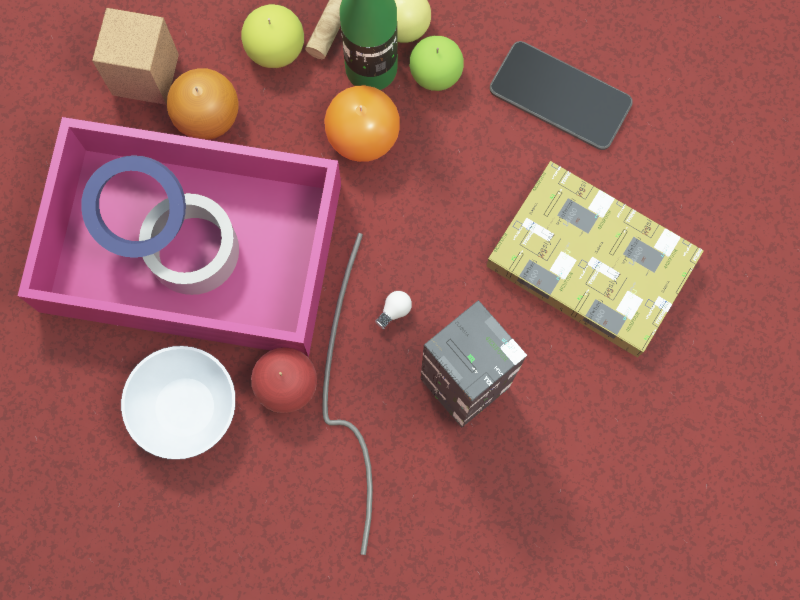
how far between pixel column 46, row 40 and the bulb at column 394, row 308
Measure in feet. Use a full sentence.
From pixel column 46, row 40 to the bulb at column 394, row 308 it is 1.7 ft.

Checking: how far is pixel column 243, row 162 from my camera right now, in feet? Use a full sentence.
From where the picture was taken, pixel column 243, row 162 is about 4.3 ft away.

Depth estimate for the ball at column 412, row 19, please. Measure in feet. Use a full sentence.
Measured from the camera, the ball at column 412, row 19 is 4.4 ft away.

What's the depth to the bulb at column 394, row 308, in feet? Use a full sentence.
Relative to the camera, the bulb at column 394, row 308 sits at a depth of 4.2 ft.

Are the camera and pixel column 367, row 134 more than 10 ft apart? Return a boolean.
False

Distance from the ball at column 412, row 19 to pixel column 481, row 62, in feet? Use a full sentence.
The segment joining pixel column 481, row 62 and the ball at column 412, row 19 has a length of 0.3 ft.

